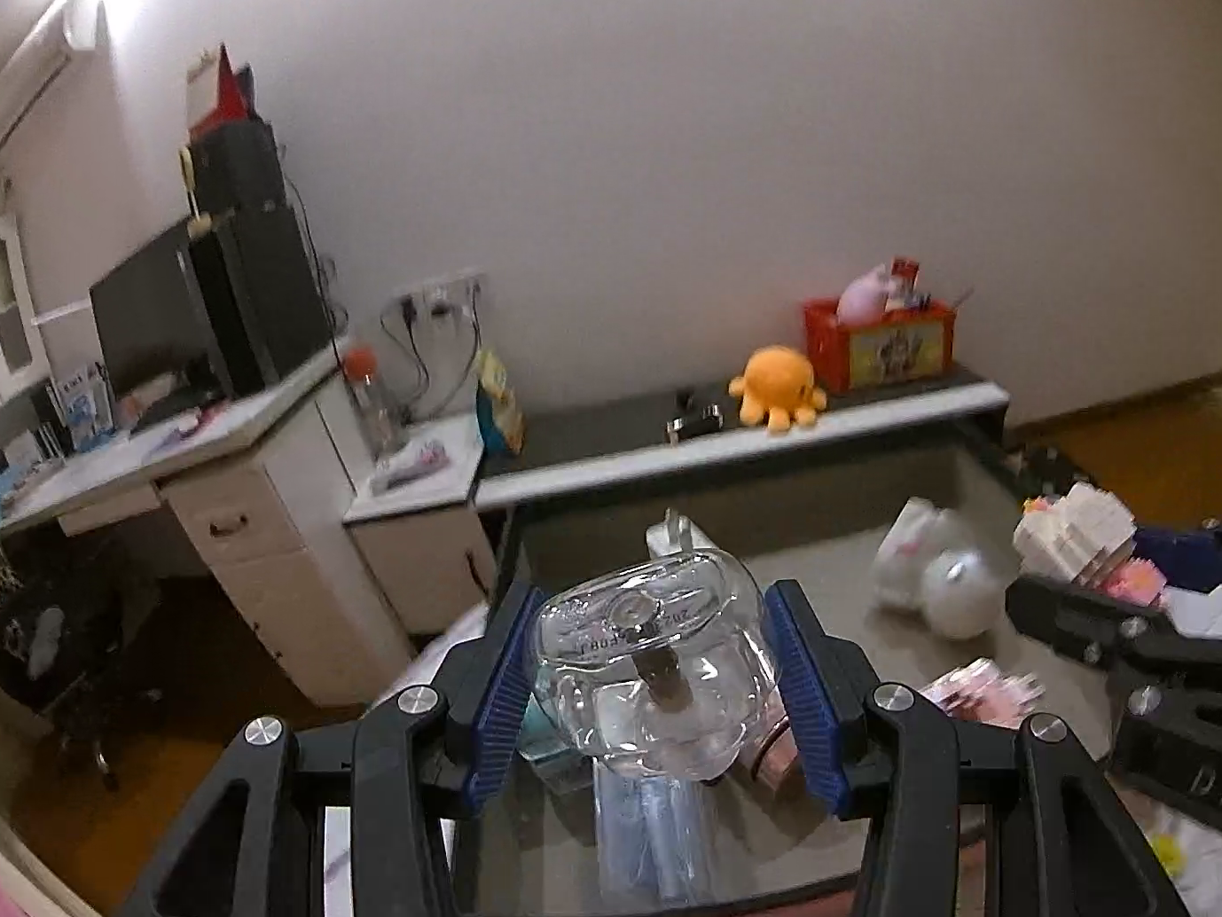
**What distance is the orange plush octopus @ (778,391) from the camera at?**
40.9 inches

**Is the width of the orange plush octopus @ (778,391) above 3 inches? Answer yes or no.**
yes

